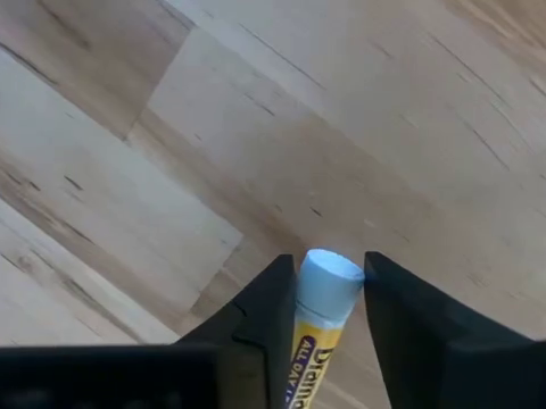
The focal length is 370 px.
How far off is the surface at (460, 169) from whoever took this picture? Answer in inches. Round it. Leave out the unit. 4
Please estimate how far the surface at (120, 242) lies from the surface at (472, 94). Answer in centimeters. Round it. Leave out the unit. 12
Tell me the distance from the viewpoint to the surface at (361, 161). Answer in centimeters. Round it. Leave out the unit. 11
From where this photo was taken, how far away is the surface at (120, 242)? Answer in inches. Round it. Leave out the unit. 5
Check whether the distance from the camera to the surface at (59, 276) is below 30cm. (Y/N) Y.
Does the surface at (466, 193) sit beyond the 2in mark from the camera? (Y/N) Y.
